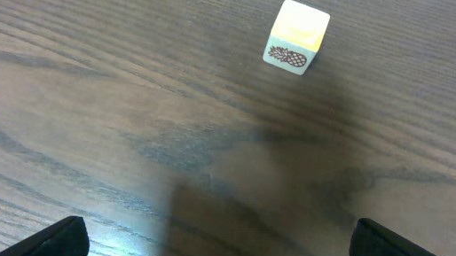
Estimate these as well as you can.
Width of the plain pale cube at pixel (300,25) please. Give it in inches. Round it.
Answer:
About 1in.
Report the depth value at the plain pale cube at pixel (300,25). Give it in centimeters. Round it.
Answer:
About 17cm.
